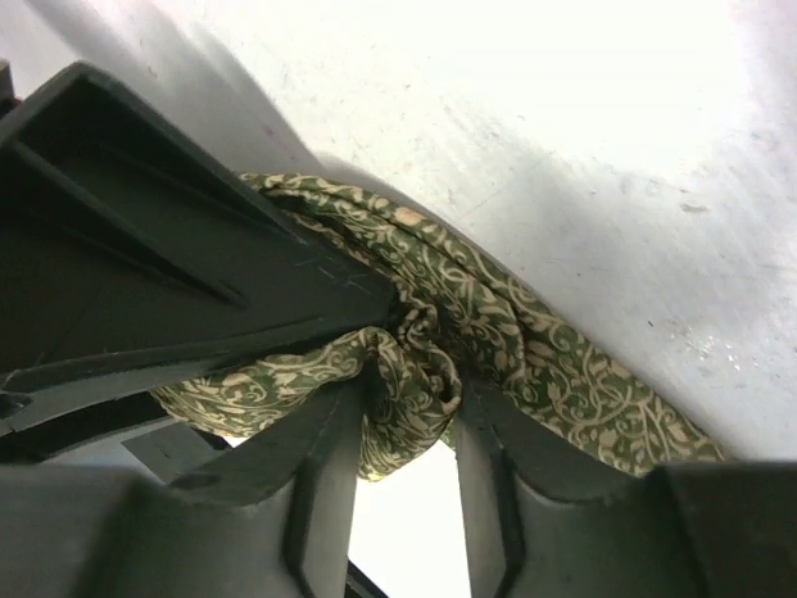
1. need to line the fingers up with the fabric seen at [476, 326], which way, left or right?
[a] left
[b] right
[b] right
